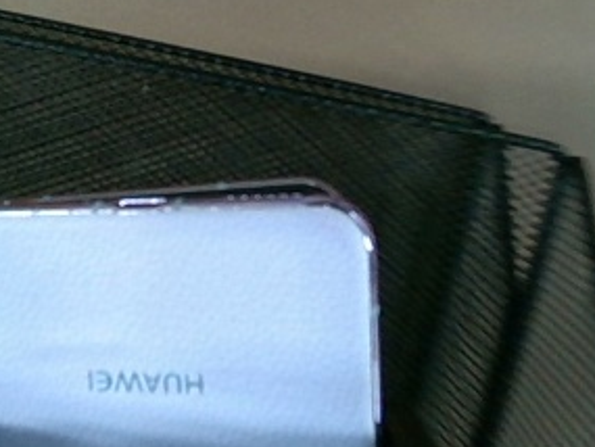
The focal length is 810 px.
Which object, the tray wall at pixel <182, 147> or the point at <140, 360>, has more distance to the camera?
tray wall at pixel <182, 147>
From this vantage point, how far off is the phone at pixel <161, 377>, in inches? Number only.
5.8
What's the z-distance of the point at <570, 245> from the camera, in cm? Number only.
23.8
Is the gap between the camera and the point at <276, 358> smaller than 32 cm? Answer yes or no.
yes
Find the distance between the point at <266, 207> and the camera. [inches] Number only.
5.6
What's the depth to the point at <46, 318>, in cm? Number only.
14.6
